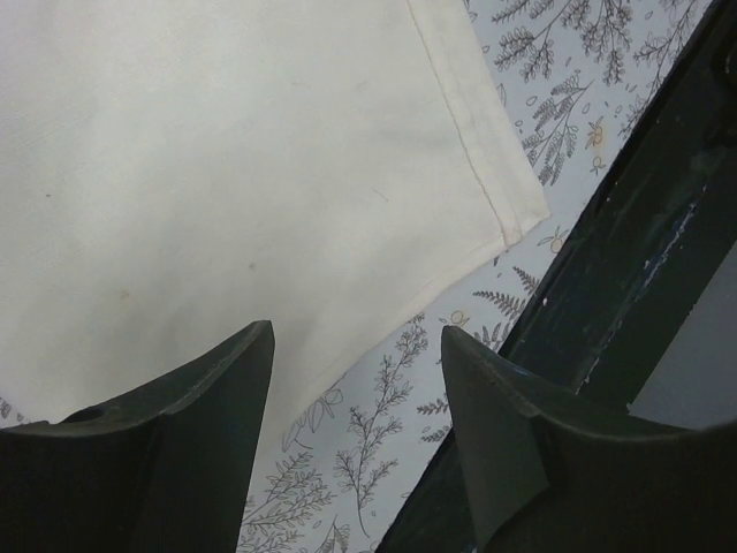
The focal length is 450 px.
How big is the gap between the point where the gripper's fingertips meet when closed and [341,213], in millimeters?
74

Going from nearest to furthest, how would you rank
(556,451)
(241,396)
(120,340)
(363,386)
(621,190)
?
1. (556,451)
2. (241,396)
3. (120,340)
4. (363,386)
5. (621,190)

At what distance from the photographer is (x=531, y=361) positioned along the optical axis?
274mm

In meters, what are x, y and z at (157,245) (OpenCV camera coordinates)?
(-0.083, -0.014, 0.184)

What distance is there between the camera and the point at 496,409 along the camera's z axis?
0.088m

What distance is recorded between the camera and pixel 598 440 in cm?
5.2

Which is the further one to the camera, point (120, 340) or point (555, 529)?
point (120, 340)

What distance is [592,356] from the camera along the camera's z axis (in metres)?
0.290

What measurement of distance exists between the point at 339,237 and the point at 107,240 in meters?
0.095

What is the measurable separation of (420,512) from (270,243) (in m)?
0.189

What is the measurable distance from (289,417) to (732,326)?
33.6 centimetres

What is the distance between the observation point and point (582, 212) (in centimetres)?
25.9

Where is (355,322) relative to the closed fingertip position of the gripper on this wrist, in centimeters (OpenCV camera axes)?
(-0.1, 0.2, 6.9)

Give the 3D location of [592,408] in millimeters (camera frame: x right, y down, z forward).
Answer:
(42, 23, 81)

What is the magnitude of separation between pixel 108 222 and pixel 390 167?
0.121 meters

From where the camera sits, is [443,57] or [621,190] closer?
[443,57]

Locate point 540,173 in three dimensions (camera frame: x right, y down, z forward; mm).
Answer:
(98, -58, 243)

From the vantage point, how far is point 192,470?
0.269ft

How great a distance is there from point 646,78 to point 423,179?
15.3 cm

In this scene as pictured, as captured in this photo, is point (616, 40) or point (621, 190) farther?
point (621, 190)

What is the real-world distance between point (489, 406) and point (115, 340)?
16.1 cm

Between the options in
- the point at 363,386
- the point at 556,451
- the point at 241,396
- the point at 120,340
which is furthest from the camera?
the point at 363,386

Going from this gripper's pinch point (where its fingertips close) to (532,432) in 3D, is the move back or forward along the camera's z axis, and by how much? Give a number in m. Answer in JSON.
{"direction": "back", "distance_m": 0.079}

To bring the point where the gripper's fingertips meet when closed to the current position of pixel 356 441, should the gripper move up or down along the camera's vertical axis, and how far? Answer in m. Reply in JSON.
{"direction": "down", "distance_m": 0.069}

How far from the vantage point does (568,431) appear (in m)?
0.063

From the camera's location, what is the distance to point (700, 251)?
0.301 m

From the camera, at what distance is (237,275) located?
19.7 cm
